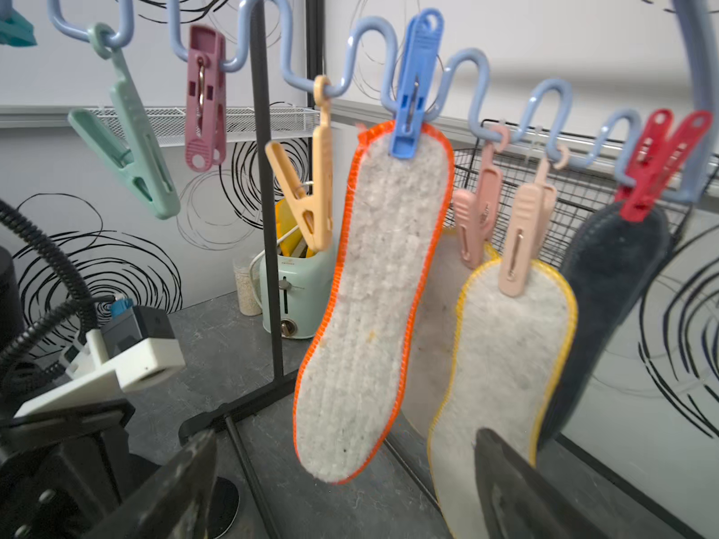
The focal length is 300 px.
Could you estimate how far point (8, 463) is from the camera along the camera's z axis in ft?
0.51

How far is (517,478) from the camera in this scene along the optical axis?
0.08 meters

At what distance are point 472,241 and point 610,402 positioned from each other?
47.6cm

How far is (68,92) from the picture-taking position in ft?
1.60

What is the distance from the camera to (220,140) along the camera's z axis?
0.15m

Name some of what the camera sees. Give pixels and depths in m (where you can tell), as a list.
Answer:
- red peg [653, 159]
- blue peg [414, 83]: 0.138 m

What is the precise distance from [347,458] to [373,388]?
4.4cm

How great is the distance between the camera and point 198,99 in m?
0.14

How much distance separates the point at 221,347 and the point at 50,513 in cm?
44.1

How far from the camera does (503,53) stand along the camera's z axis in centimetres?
45.3

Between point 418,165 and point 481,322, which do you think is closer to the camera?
point 418,165

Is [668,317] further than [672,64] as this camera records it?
Yes

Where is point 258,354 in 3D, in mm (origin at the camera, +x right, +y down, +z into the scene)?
(-205, 158, 596)

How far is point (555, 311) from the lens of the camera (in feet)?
0.52

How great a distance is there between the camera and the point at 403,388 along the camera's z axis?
0.18 meters

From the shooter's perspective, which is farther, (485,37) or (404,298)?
(485,37)

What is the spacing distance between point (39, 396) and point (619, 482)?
68.3cm

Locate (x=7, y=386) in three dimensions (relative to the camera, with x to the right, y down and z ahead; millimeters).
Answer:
(-235, 73, 190)
